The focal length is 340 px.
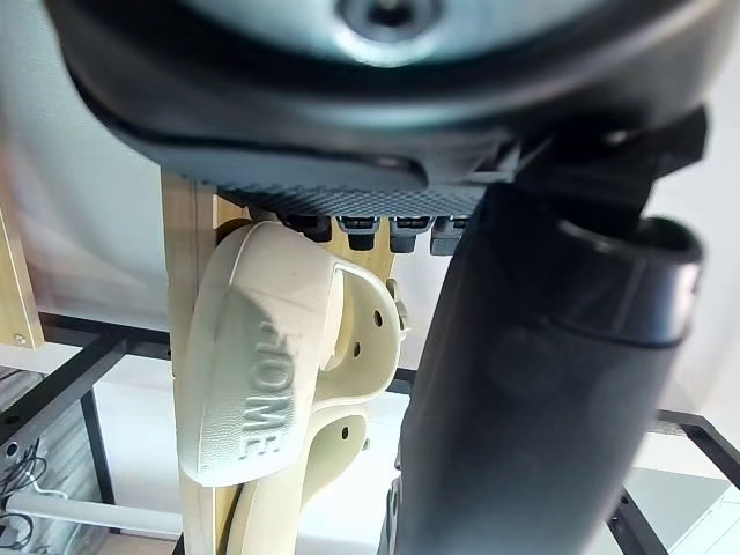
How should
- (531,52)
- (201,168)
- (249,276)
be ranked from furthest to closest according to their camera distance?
(249,276)
(201,168)
(531,52)

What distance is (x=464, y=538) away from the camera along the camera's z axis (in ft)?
0.20

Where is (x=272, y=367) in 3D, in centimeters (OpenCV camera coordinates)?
(-3.2, 2.0, 9.9)

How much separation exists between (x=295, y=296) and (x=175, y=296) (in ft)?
0.11

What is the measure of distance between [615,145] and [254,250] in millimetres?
81

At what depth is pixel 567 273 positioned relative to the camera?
45 millimetres

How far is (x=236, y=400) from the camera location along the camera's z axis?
9.7 cm

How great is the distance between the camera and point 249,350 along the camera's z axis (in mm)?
95

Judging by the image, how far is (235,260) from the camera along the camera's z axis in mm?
90

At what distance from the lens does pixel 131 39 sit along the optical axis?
0.04 metres

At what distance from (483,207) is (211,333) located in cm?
7.5

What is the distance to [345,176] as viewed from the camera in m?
0.06

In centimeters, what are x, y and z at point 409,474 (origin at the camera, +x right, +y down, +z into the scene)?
(0.5, 3.5, 6.7)

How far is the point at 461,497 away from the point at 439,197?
5.4cm

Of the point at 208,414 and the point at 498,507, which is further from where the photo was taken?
the point at 208,414

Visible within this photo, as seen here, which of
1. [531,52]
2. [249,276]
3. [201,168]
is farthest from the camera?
[249,276]

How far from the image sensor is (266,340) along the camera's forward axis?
0.10m

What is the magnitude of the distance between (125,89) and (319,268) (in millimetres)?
66

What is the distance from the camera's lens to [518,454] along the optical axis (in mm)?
52

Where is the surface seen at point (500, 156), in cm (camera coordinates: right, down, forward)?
(1.8, -2.2, 5.4)

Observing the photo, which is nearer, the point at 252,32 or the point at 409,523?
the point at 252,32

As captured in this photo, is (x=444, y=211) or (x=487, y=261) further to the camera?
(x=444, y=211)
